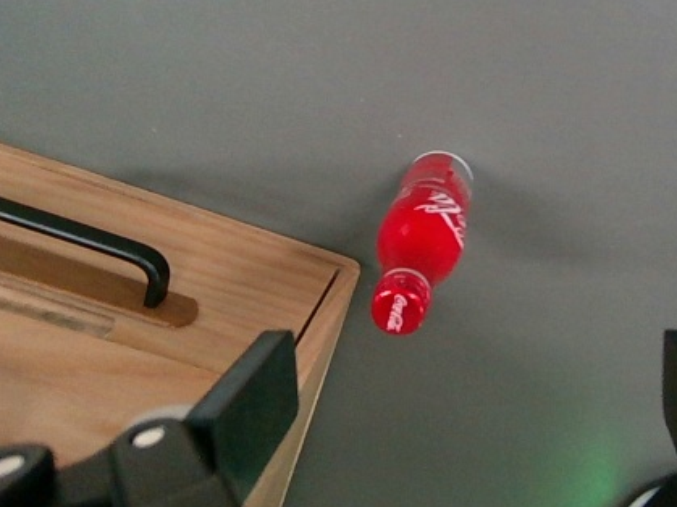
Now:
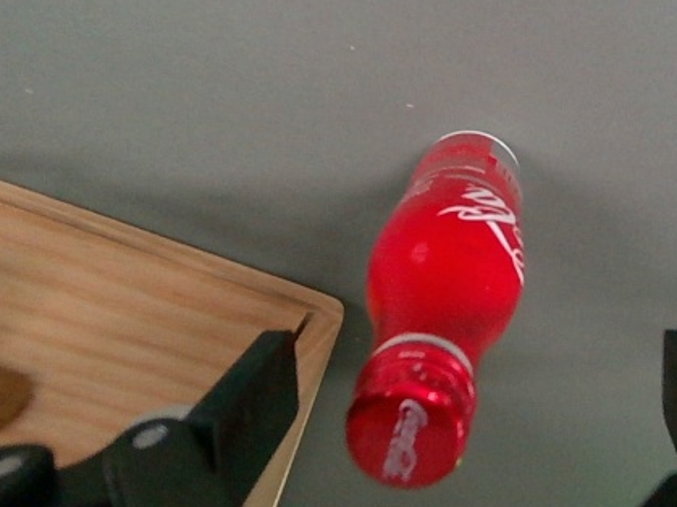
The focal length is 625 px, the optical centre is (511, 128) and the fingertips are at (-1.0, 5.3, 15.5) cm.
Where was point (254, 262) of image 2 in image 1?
[302, 237]
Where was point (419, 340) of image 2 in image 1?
[403, 271]
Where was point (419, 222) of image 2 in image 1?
[404, 213]
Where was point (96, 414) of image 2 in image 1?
[234, 319]
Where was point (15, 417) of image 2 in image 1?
[194, 319]
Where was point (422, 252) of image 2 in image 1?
[406, 229]
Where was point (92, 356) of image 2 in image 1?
[222, 291]
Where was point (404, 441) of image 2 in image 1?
[396, 312]
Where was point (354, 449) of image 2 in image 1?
[374, 317]
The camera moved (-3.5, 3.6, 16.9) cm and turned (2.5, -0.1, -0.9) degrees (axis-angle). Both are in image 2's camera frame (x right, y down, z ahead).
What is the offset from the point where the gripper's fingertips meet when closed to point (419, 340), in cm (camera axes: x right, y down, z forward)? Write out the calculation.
In image 1: (403, 271)
Lens distortion: small
With the camera's turn undone = (403, 271) rotated by (-2.5, 0.1, 0.9) degrees = (400, 298)
Disparity in y = 298 - 340 = -42 px
Pixels from centre = 298 - 128 = 170 px
Depth = (focal length * move down - pixels from centre * move ahead) / disparity = (625 * 3.6 - 170 * 16.9) / (-42) = (2250 - 2873) / (-42) = -623 / (-42) = 14.8 cm
Right of the camera = (x - centre x) * depth / focal length = (419 - 511) * 14.8 / 625 = -2.2 cm
Down from the camera = (y - centre y) * depth / focal length = (340 - 128) * 14.8 / 625 = 5.0 cm
Offset = (right, down, depth) - fingertips = (-2.2, 5.0, 14.8) - (-1.0, 5.3, 15.5) = (-1.2, -0.3, -0.7) cm
Between the fingers? yes
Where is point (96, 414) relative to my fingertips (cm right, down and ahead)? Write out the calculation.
In image 1: (234, 319)
Lens distortion: small
With the camera's turn undone = (234, 319) rotated by (-2.5, 0.1, 0.9) degrees = (228, 345)
Disparity in x = 228 - 96 = 132 px
Pixels from centre = 228 - 511 = -283 px
Depth = (focal length * move right - pixels from centre * move ahead) / disparity = (625 * (-3.5) - (-283) * 16.9) / 132 = (-2187.5 - (-4782.7)) / 132 = 2595.2 / 132 = 19.7 cm
Right of the camera: about -13.3 cm
Down from the camera: about 9.1 cm
Offset = (right, down, depth) - fingertips = (-13.3, 9.1, 19.7) - (-1.0, 5.3, 15.5) = (-12.3, 3.8, 4.2) cm
Between the fingers? no
